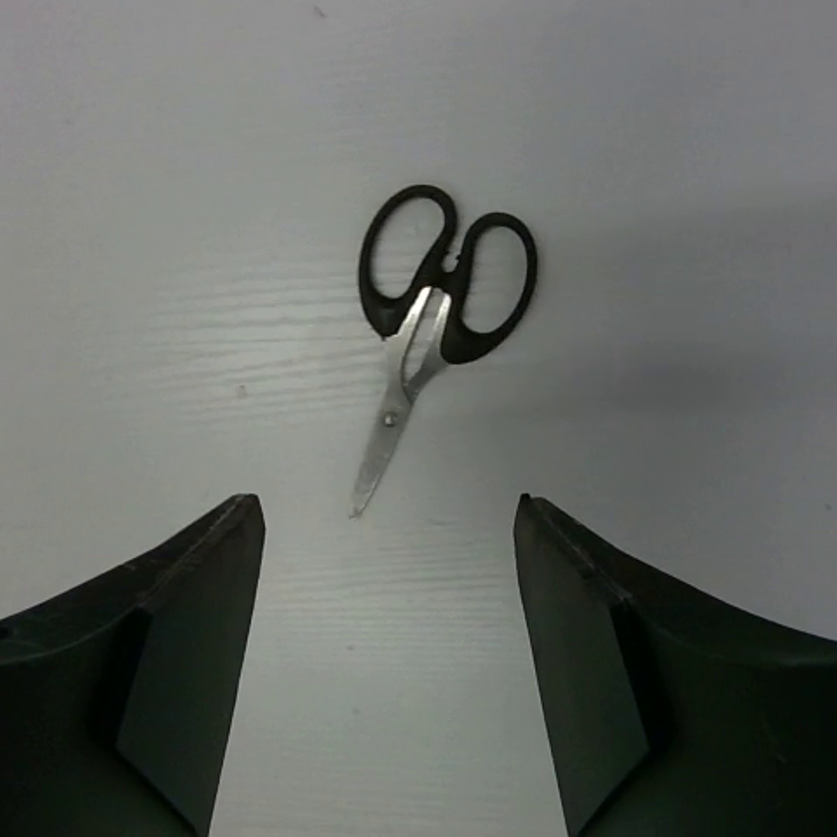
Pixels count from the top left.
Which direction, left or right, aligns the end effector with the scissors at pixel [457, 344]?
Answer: right
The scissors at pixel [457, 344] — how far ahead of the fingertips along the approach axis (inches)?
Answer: 3.5 inches
